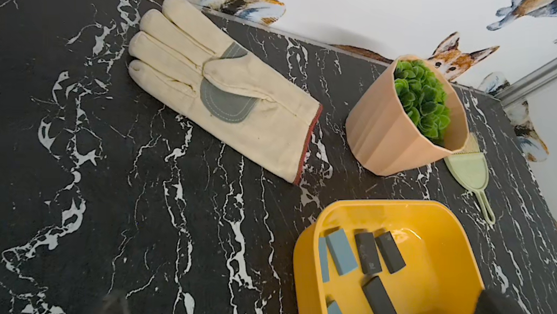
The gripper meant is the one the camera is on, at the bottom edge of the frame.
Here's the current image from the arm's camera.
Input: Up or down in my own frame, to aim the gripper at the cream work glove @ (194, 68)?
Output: down
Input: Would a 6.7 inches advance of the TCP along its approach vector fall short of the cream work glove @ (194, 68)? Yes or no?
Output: yes
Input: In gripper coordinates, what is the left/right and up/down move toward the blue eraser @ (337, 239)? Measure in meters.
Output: 0.036 meters to the right, 0.235 meters down
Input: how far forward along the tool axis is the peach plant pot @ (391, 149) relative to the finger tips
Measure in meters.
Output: ~0.316 meters
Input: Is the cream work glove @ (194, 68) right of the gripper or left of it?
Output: left
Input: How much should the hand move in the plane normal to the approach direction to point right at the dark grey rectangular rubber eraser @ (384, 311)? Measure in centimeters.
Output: 8.9 centimeters to the right, 29.5 centimeters down
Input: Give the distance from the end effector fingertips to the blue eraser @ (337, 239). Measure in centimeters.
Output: ~34.5 centimeters
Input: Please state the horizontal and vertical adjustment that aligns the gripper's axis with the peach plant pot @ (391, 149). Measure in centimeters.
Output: 10.5 centimeters to the right, 16.1 centimeters down
